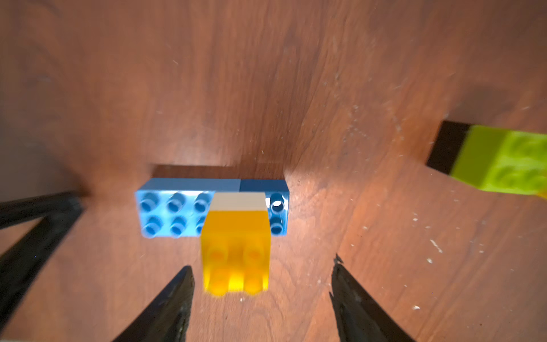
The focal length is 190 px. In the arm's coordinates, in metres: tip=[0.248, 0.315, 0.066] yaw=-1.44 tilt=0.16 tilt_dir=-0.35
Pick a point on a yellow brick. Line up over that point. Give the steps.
Yellow brick: at (237, 236)
Where the gripper would land: (269, 279)
Offset right in the picture ≈ -0.014 m
Offset up in the picture ≈ 0.023 m
Picture right, in the arm's axes = (cos(yaw), sin(yaw)) = (cos(-1.44), sin(-1.44)) = (0.130, -0.991)
Picture up, in the arm's axes = (-sin(yaw), cos(yaw)) = (0.991, 0.130)
Move = offset right * picture right + offset up * picture up = -0.014 * (0.130, -0.991) + 0.023 * (0.991, 0.130) = (0.021, 0.017) m
Goal = tip + move = (0.248, 0.315) + (0.021, 0.017) = (0.269, 0.332) m
Distance to move = sqrt(0.021^2 + 0.017^2) = 0.027 m
Lined up before the move (within 0.02 m)? 0.027 >= 0.02, so no
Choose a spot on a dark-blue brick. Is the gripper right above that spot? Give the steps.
Dark-blue brick: at (278, 215)
Where the gripper would land: (269, 279)
Offset right in the picture ≈ 0.009 m
Offset up in the picture ≈ 0.013 m
Picture right, in the arm's axes = (cos(yaw), sin(yaw)) = (cos(-1.44), sin(-1.44)) = (0.130, -0.991)
Picture up, in the arm's axes = (-sin(yaw), cos(yaw)) = (0.991, 0.130)
Move = offset right * picture right + offset up * picture up = 0.009 * (0.130, -0.991) + 0.013 * (0.991, 0.130) = (0.014, -0.007) m
Goal = tip + move = (0.248, 0.315) + (0.014, -0.007) = (0.262, 0.308) m
Distance to move = sqrt(0.014^2 + (-0.007)^2) = 0.016 m
Lined up (within 0.02 m)? 0.016 < 0.02, so yes
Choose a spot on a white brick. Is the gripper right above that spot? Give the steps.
White brick: at (240, 201)
Where the gripper would land: (269, 279)
Offset right in the picture ≈ -0.015 m
Offset up in the picture ≈ 0.026 m
Picture right, in the arm's axes = (cos(yaw), sin(yaw)) = (cos(-1.44), sin(-1.44)) = (0.130, -0.991)
Picture up, in the arm's axes = (-sin(yaw), cos(yaw)) = (0.991, 0.130)
Move = offset right * picture right + offset up * picture up = -0.015 * (0.130, -0.991) + 0.026 * (0.991, 0.130) = (0.024, 0.018) m
Goal = tip + move = (0.248, 0.315) + (0.024, 0.018) = (0.272, 0.333) m
Distance to move = sqrt(0.024^2 + 0.018^2) = 0.030 m
Lined up (within 0.02 m)? 0.030 >= 0.02, so no
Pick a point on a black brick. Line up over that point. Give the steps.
Black brick: at (448, 147)
Where the gripper would land: (269, 279)
Offset right in the picture ≈ 0.122 m
Offset up in the picture ≈ 0.052 m
Picture right, in the arm's axes = (cos(yaw), sin(yaw)) = (cos(-1.44), sin(-1.44)) = (0.130, -0.991)
Picture up, in the arm's axes = (-sin(yaw), cos(yaw)) = (0.991, 0.130)
Move = offset right * picture right + offset up * picture up = 0.122 * (0.130, -0.991) + 0.052 * (0.991, 0.130) = (0.067, -0.114) m
Goal = tip + move = (0.248, 0.315) + (0.067, -0.114) = (0.315, 0.201) m
Distance to move = sqrt(0.067^2 + (-0.114)^2) = 0.132 m
Lined up before the move (within 0.02 m)? 0.132 >= 0.02, so no
